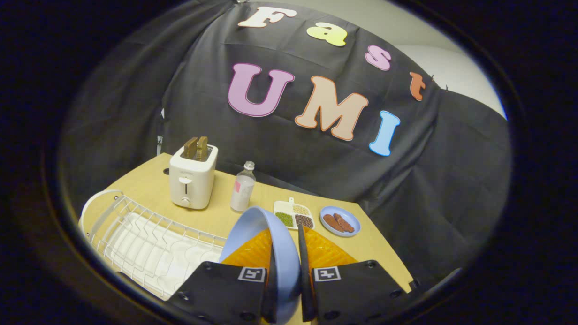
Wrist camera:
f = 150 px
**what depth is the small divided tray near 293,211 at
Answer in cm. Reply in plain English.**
Maybe 56.9 cm.

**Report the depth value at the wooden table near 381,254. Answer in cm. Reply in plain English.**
Maybe 43.6 cm.

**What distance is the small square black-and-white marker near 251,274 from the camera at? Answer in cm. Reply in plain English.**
The depth is 5.8 cm.

